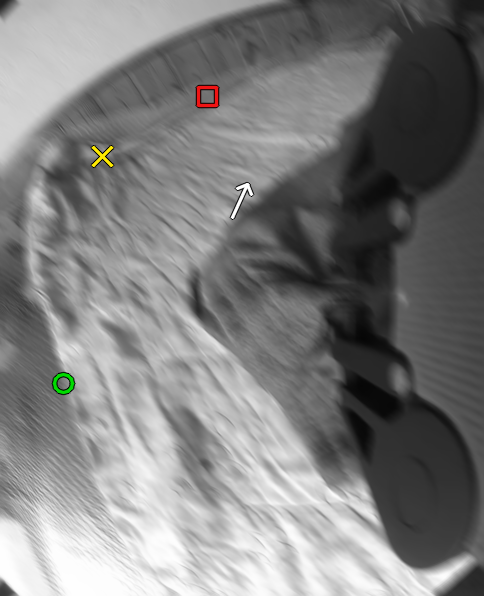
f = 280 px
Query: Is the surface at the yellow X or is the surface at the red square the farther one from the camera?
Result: surface at the red square
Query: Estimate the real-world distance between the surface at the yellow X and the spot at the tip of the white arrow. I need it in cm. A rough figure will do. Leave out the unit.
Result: 34
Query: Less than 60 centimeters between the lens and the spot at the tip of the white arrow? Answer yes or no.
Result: yes
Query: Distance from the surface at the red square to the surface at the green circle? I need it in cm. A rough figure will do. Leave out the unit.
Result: 64
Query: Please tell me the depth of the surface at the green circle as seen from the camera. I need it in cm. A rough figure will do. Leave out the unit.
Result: 28
